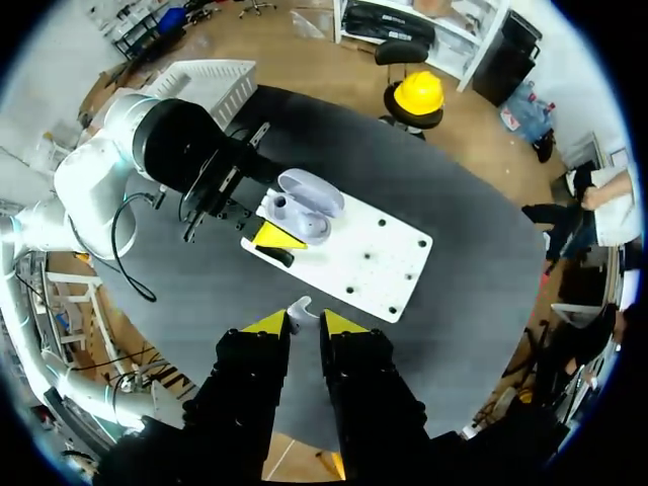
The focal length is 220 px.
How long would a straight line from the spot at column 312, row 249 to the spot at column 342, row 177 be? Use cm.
13.7 cm
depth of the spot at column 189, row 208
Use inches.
6.4 in
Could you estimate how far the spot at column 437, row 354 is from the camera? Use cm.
30.5 cm
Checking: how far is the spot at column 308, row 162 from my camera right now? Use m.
0.376 m
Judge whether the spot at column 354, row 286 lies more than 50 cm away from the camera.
no
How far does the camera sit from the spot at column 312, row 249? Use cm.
34.7 cm
